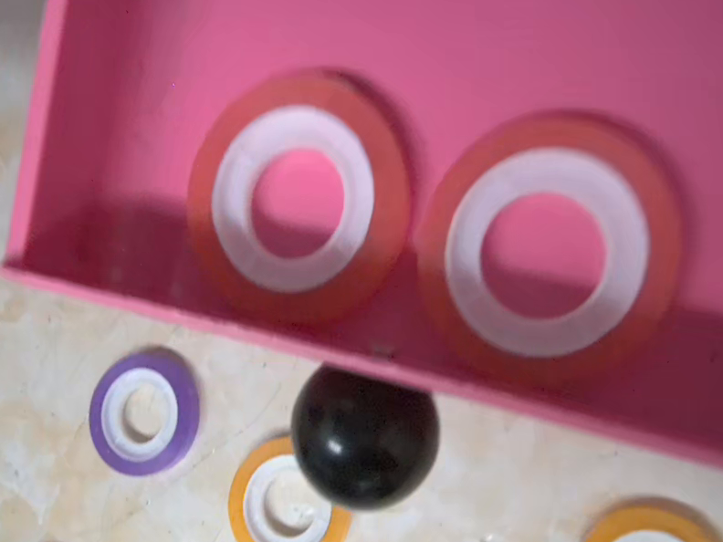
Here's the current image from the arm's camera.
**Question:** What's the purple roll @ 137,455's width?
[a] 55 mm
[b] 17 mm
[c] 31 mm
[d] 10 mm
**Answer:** a

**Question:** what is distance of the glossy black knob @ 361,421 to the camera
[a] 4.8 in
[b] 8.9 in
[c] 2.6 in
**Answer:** a

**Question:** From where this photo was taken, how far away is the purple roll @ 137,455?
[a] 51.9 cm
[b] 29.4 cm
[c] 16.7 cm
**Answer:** b

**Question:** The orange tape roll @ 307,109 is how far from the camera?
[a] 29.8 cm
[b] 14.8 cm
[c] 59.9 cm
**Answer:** b

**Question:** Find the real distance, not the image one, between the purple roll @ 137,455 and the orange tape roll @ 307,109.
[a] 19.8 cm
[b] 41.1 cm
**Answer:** a

